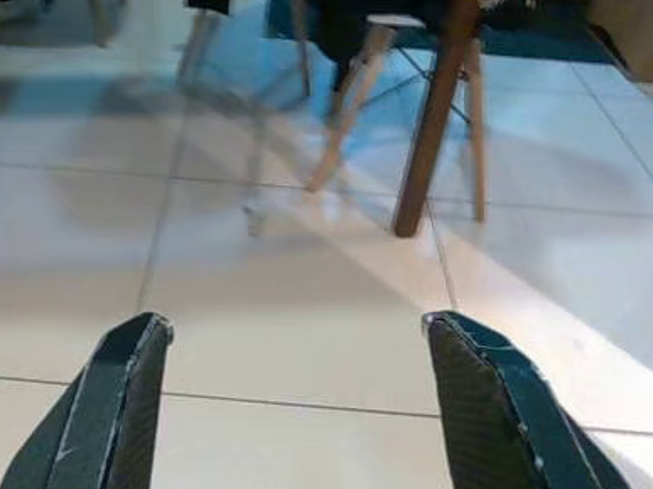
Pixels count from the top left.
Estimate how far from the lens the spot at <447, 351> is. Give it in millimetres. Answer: 109 millimetres or so.
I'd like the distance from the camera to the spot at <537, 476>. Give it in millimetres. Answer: That's 80 millimetres.
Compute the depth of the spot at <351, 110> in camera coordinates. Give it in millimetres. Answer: About 1377 millimetres.
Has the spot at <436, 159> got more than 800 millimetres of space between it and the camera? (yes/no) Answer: Yes
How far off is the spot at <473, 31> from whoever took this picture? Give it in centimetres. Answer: Roughly 109.2 centimetres.
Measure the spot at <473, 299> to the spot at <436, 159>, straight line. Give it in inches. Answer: I'd say 10.1 inches.
